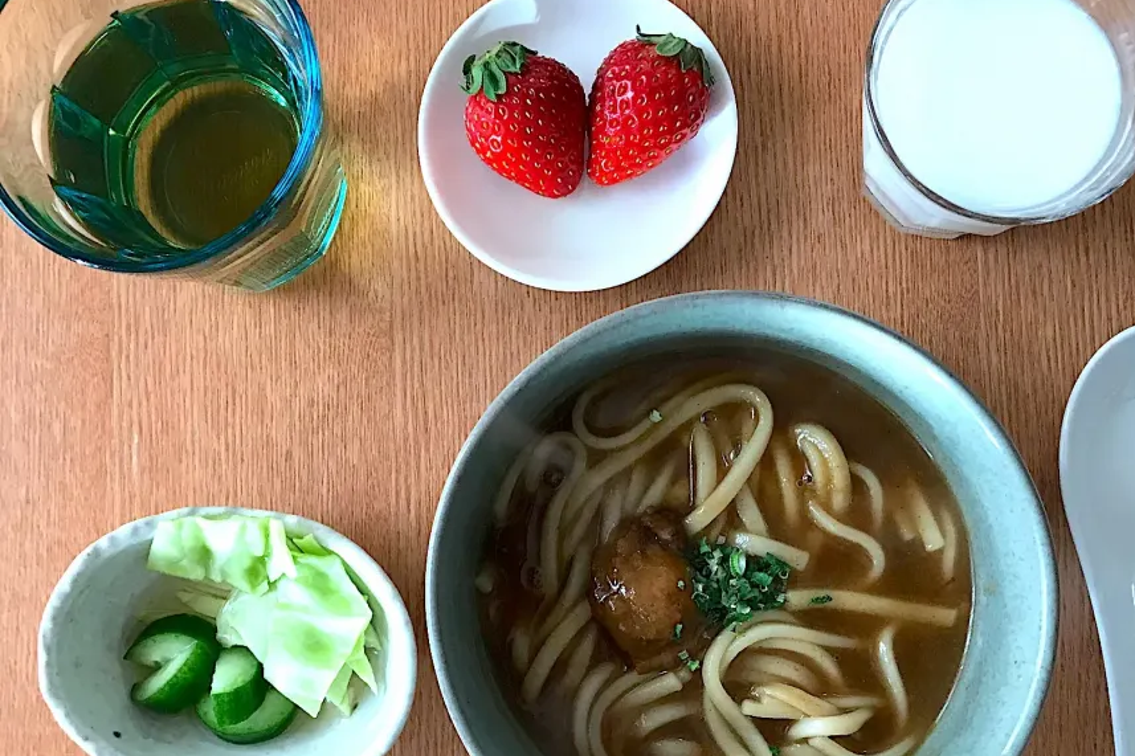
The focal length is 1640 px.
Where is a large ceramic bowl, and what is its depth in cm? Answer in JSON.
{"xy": [962, 722], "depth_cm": 38.8}
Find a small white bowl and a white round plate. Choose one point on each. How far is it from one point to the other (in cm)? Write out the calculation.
Small white bowl: at (183, 740), depth ≈ 40.9 cm
White round plate: at (592, 211), depth ≈ 42.1 cm
Gap in the image plane ≈ 16.9 cm
Depth gap = 42.1 − 40.9 = 1.2 cm
Total distance = √(gap in the image plane² + depth gap²) = √(16.9² + 1.2²) = 16.9 cm
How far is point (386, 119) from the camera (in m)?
0.426
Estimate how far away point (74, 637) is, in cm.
39.9
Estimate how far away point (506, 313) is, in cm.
42.3
